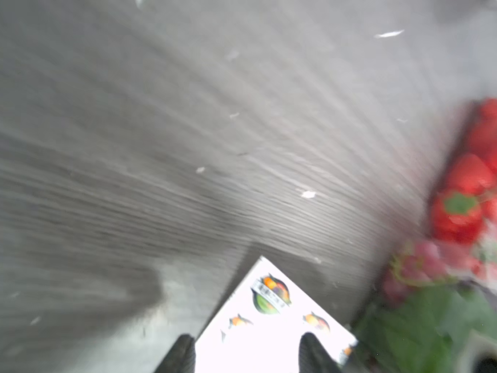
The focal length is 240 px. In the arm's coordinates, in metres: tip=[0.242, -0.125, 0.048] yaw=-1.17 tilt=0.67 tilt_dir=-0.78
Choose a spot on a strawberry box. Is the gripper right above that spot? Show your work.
Strawberry box: pixel (491, 170)
Where the gripper would land: (206, 309)
Error right in the picture ~ 0.282 m
Error up in the picture ~ 0.051 m
Picture right, in the arm's axes = (cos(yaw), sin(yaw)) = (cos(-1.17), sin(-1.17)) = (0.390, -0.921)
Picture up, in the arm's axes = (-sin(yaw), cos(yaw)) = (0.921, 0.390)
Move = error right * picture right + error up * picture up = 0.282 * (0.390, -0.921) + 0.051 * (0.921, 0.390) = (0.157, -0.240) m
Target = tip + move = (0.242, -0.125) + (0.157, -0.240) = (0.399, -0.365) m
Length of the move = sqrt(0.157**2 + (-0.240)**2) = 0.287 m
Lined up (within 0.02 m)? 0.287 >= 0.02, so no
